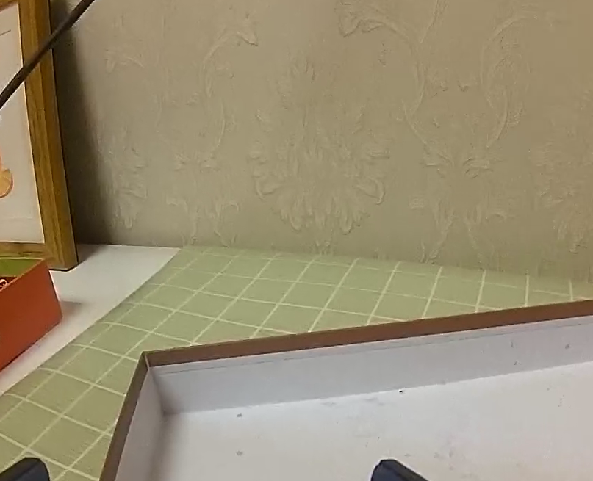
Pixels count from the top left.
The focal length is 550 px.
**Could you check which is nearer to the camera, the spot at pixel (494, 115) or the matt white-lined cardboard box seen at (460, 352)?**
The matt white-lined cardboard box seen at (460, 352)

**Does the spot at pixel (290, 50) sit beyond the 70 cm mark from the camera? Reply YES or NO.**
NO

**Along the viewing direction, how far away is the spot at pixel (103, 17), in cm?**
53.8 cm

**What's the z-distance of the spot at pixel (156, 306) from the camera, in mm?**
443 mm

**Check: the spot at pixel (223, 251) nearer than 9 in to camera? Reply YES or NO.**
NO

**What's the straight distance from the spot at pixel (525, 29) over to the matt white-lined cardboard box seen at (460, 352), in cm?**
27.0 cm

